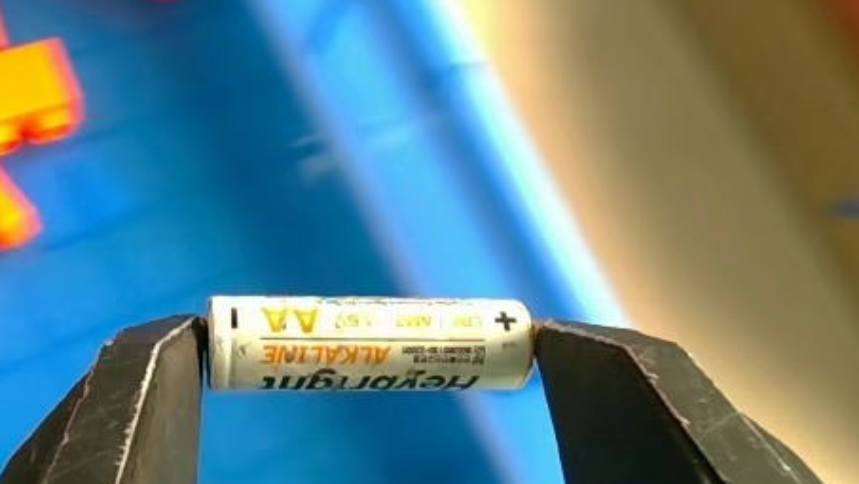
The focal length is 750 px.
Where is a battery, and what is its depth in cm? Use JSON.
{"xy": [370, 346], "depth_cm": 10.5}
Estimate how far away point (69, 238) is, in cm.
19.1
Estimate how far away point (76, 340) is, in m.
0.186
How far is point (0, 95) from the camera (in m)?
0.184
